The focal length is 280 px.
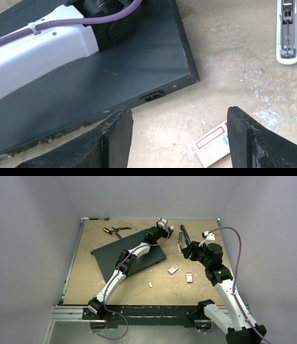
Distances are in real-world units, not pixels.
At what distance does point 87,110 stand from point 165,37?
161 millimetres

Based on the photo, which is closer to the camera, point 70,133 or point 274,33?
point 274,33

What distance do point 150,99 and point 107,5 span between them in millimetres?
145

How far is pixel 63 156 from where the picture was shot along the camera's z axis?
8.5cm

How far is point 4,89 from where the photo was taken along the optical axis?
355mm

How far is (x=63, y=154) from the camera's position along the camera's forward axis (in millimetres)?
87

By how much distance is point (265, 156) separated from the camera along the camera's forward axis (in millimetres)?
79

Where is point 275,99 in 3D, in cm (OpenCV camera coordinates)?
(16.6, 2.1, 35.0)

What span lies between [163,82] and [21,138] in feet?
0.879

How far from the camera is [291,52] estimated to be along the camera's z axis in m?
0.339

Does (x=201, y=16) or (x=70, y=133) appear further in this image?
(x=70, y=133)

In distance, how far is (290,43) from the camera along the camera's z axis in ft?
1.124

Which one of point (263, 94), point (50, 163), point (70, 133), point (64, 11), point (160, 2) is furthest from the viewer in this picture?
point (70, 133)

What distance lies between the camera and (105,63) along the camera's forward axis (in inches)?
17.52

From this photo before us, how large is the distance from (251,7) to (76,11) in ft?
0.806

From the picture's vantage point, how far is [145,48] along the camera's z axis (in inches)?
16.38

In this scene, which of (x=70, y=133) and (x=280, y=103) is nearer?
(x=280, y=103)

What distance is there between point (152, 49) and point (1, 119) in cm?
30.6

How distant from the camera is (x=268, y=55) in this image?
369 mm

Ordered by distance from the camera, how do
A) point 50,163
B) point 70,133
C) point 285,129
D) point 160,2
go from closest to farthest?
point 50,163 → point 285,129 → point 160,2 → point 70,133

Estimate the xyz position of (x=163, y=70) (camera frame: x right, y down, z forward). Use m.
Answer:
(0.022, -0.018, 0.391)

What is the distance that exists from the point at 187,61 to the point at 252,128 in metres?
0.279

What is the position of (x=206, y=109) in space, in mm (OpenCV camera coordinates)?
(83, 35, 393)
